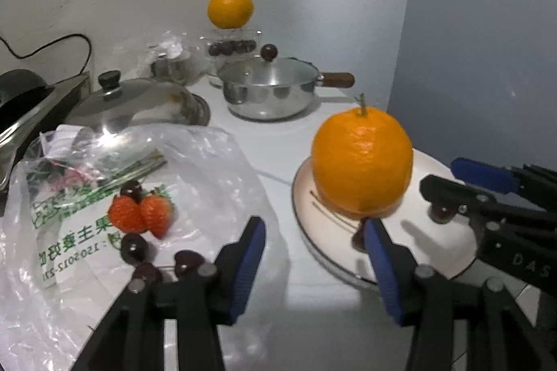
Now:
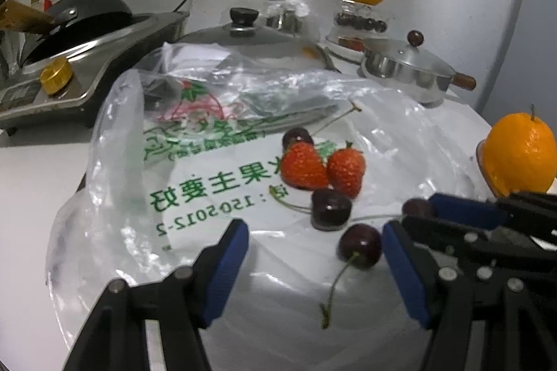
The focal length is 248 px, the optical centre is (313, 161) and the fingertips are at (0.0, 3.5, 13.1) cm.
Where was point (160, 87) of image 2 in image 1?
[46, 166]
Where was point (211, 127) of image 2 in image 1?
[80, 191]
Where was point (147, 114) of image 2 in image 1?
[43, 188]
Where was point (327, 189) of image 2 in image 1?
[129, 234]
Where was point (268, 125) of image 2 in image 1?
[117, 181]
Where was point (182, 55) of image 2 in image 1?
[55, 137]
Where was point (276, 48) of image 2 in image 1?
[143, 100]
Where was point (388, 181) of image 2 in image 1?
[200, 216]
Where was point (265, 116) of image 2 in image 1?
[111, 174]
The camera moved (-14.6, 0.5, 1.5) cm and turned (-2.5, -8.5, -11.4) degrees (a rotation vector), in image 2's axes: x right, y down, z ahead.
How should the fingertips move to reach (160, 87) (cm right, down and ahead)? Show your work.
Match in image 1: (46, 166)
Lens distortion: too large to triangulate
Depth by eye ≈ 18.5 cm
Right of the camera ≈ -13.7 cm
Down from the camera ≈ -6.7 cm
Offset = (right, down, depth) − fingertips = (-13.7, -6.7, 18.5) − (0.0, 3.5, 13.1) = (-13.7, -10.2, 5.4) cm
Would closing now pinch that exact spot? no
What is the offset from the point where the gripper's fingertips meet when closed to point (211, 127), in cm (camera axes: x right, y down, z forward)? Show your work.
Match in image 1: (80, 191)
Lens distortion: too large to triangulate
Depth by eye ≈ 21.3 cm
Right of the camera ≈ -9.3 cm
Down from the camera ≈ -3.1 cm
Offset = (right, down, depth) − fingertips = (-9.3, -3.1, 21.3) − (0.0, 3.5, 13.1) = (-9.3, -6.6, 8.2) cm
Would closing now pinch that exact spot? no
